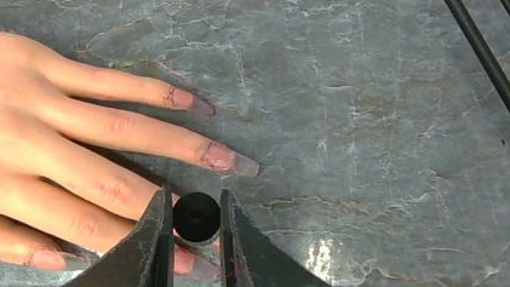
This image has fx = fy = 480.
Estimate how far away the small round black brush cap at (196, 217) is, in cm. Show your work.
True size ≈ 1.5 cm
Opposite edges: (196, 191), (196, 244)
Apparent size = 244 - 191 = 53 px
Depth = focal length × true size / apparent size = 480 × 1.5 / 53 = 13.6 cm
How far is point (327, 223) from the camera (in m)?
0.195
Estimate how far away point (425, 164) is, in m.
0.193
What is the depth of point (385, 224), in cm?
19.2
